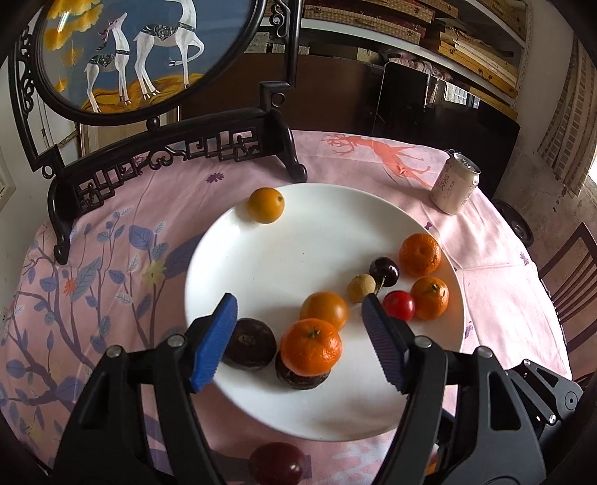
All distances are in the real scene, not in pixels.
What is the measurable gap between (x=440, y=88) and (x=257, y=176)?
39.91 inches

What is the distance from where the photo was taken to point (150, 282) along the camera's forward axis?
0.192 metres

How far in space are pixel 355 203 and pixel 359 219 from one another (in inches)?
0.81

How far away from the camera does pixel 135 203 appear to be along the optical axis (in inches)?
10.35

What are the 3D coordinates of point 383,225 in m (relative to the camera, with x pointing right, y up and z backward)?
(0.099, 0.013, -0.258)

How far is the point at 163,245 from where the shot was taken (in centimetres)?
22.1

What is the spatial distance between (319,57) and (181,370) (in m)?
1.036

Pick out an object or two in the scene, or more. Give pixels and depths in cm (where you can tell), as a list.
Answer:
- yellow-orange fruit [265, 204]: 21.7 cm
- red tomato [398, 305]: 17.1 cm
- drink can [454, 184]: 28.6 cm
- white plate [299, 243]: 24.2 cm
- dark red fruit [276, 465]
- black stand [186, 129]: 25.4 cm

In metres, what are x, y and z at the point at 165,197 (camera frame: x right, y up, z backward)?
(-0.185, 0.054, -0.278)

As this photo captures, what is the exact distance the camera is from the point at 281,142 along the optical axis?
0.312 meters

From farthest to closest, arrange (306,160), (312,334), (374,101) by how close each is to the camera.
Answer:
1. (374,101)
2. (306,160)
3. (312,334)

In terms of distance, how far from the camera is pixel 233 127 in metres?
0.289

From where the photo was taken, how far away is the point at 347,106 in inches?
34.54

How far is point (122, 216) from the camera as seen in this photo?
24.3 centimetres

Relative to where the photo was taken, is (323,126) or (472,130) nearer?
(323,126)

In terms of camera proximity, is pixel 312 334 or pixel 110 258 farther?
pixel 110 258

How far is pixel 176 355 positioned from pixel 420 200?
0.376 meters

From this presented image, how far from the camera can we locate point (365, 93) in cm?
83.2
